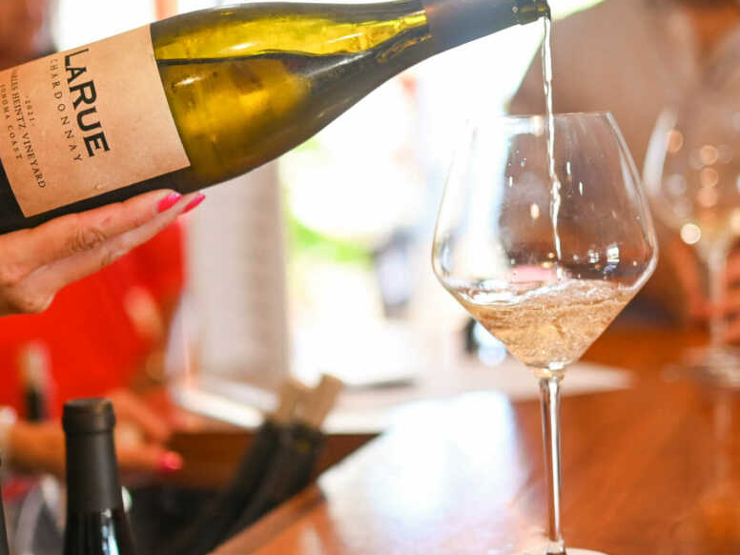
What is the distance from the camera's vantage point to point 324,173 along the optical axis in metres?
6.40

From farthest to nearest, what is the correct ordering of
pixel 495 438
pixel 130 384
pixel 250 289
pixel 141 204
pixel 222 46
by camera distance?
pixel 130 384
pixel 250 289
pixel 495 438
pixel 222 46
pixel 141 204

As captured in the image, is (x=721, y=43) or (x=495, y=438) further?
(x=721, y=43)

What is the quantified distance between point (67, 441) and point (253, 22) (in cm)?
30

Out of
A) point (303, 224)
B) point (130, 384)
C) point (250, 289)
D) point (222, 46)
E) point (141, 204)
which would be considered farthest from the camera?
point (303, 224)

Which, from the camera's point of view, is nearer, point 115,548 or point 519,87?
point 115,548

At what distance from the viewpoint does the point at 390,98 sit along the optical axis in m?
5.85

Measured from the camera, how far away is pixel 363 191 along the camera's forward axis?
6.27m

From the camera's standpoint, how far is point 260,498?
3.14 feet

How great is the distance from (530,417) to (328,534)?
414 millimetres

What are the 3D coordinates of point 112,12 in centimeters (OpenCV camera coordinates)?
(-111, -114, 529)

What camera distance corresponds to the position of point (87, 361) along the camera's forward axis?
2272mm

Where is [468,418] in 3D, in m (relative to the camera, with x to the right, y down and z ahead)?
(0.10, 0.14, 1.21)

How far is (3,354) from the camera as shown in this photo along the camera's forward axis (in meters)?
2.23

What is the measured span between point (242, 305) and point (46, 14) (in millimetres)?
1040

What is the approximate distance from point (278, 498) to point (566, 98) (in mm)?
1660

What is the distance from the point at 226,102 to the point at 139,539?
88cm

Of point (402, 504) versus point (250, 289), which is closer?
point (402, 504)

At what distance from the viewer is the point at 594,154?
684mm

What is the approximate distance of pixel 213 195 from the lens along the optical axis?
1514 mm

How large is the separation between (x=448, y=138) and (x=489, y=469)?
178 inches

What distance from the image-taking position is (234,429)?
4.45ft

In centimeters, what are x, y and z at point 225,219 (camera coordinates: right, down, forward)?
(-18, -7, 157)
